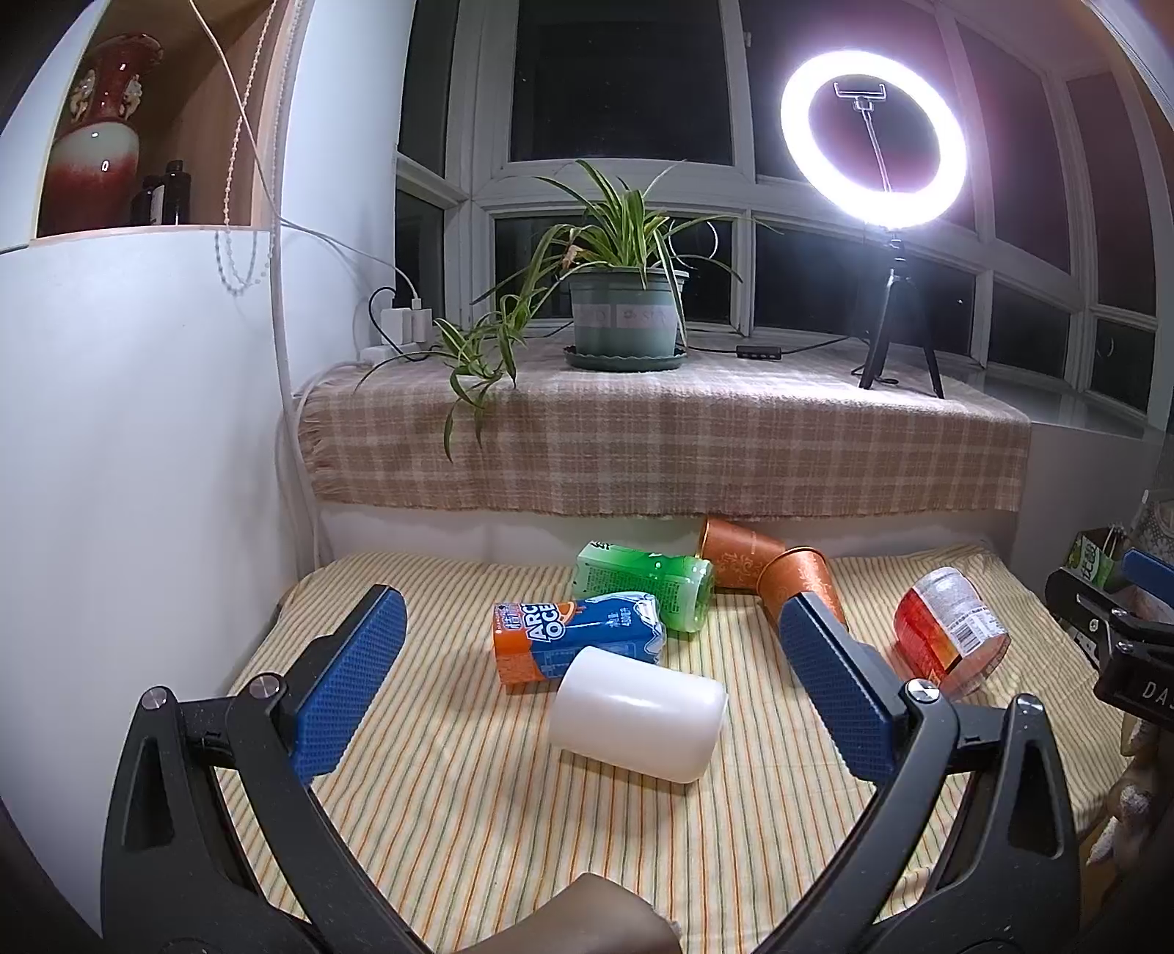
Prompt: Hey, in this wrist-cam shot, is the plain white plastic cup down or up from the plant pot at (625, 316)?
Response: down

Prompt: Is the plant pot at (625, 316) small enough across to fit between gripper fingers set to 200mm? Write 1 for yes and 0 for no.
Response: 1

Prompt: From where the camera sits, is the plant pot at (625, 316) farther or closer than the plain white plastic cup?
Response: farther

Prompt: would the green plastic bottle travel farther from the camera or closer to it on its way to the plain white plastic cup?
Response: closer

